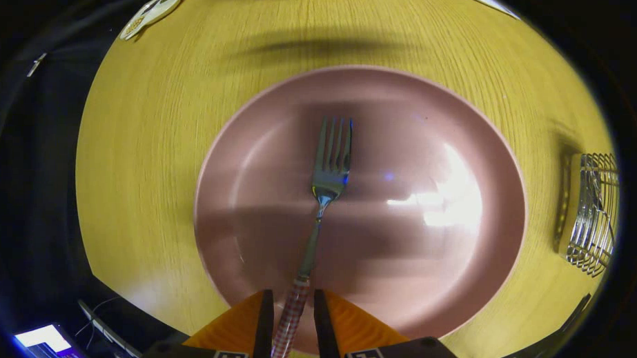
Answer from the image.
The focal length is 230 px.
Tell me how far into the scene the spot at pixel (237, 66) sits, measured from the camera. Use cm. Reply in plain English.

The spot at pixel (237, 66) sits 16.8 centimetres from the camera.

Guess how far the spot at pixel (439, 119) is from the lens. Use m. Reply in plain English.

The spot at pixel (439, 119) sits 0.122 metres from the camera.

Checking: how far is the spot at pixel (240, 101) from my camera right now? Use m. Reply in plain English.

The spot at pixel (240, 101) is at a depth of 0.166 metres.

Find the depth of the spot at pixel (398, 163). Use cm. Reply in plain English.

The distance from the camera to the spot at pixel (398, 163) is 13.7 centimetres.

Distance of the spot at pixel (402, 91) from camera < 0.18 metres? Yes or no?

Yes.

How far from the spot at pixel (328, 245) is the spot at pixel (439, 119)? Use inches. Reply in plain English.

Going straight from the spot at pixel (439, 119) to the spot at pixel (328, 245) covers 4.7 inches.

